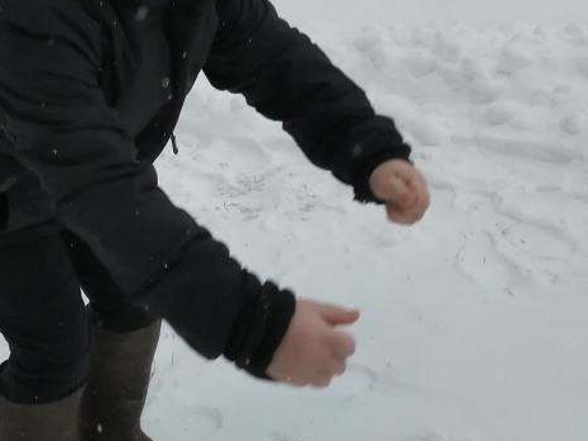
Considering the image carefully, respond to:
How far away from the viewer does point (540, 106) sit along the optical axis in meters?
3.67

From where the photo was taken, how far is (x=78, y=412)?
2.12 meters

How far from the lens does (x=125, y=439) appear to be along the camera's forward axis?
7.25 feet

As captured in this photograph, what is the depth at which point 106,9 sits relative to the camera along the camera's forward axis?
1.44 meters

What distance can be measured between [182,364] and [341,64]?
70.7 inches

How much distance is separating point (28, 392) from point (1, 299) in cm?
25

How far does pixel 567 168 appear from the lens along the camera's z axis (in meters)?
3.45

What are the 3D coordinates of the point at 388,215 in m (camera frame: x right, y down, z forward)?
(0.17, -0.01, 1.81)

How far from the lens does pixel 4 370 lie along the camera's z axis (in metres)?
1.97

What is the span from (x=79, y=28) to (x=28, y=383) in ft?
2.74

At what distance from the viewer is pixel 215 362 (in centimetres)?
270

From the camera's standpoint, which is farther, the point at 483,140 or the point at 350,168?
the point at 483,140

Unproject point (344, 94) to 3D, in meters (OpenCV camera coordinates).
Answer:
(0.10, -0.25, 1.89)

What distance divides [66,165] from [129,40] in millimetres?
270

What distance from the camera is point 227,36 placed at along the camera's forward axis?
72.8 inches

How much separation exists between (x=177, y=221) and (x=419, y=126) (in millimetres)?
2417

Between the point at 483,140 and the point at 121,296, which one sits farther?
the point at 483,140

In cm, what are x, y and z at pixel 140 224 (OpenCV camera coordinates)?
(-22, 1, 137)

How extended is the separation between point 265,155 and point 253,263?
689 mm

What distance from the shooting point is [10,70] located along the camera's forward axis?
4.41 ft
